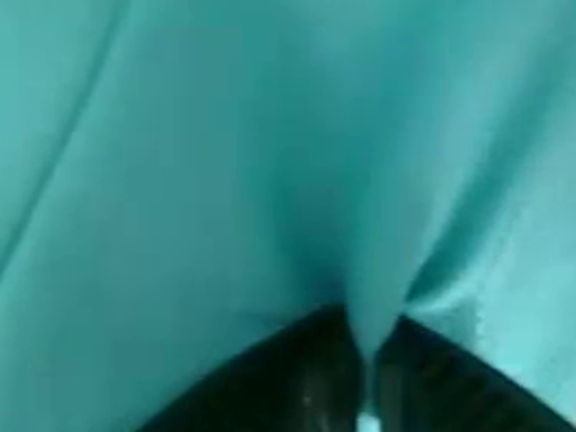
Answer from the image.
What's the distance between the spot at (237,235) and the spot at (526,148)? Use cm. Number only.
3.5
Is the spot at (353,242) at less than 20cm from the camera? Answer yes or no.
yes
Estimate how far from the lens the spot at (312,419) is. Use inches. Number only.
4.6
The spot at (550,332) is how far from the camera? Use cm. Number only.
13.5
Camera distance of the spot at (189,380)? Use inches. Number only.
4.7
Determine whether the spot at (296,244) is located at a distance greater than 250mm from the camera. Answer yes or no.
no
